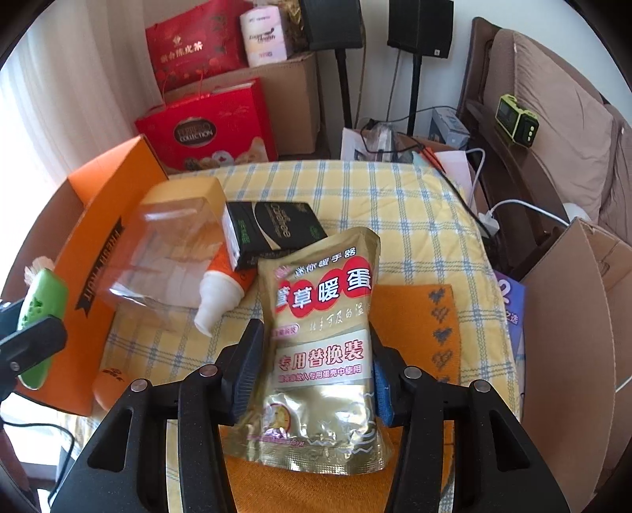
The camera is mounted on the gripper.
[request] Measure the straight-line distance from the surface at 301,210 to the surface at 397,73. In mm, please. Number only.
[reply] 792
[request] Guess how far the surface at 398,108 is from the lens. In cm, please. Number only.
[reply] 72.3
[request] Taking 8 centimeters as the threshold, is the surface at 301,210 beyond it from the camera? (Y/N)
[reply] Y
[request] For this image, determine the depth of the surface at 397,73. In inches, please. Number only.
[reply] 23.9
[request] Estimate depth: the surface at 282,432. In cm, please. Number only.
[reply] 8.8
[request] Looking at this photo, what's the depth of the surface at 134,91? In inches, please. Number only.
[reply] 15.1
